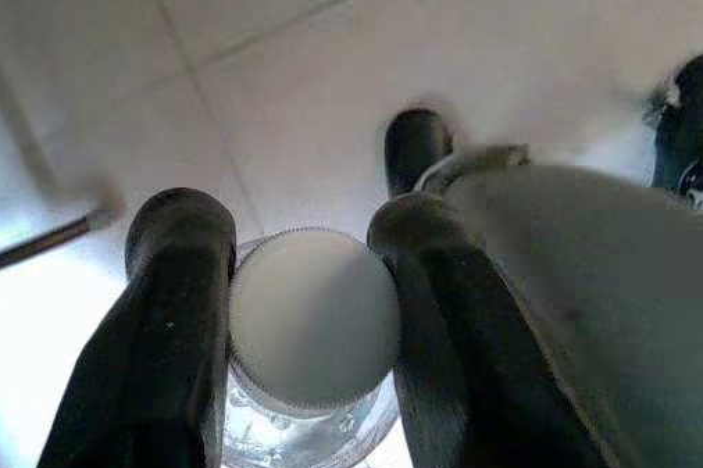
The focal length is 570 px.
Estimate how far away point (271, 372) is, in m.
0.079
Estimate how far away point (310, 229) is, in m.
0.092
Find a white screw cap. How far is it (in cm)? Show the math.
Position in the image: (316, 322)
Edges: (314, 231), (314, 408)
Size in pixels = 408 - 231 = 177 px
True size: about 2.7 cm
Depth = focal length * true size / size in pixels = 570 * 2.7 / 177 = 8.7 cm
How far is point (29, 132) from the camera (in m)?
0.685
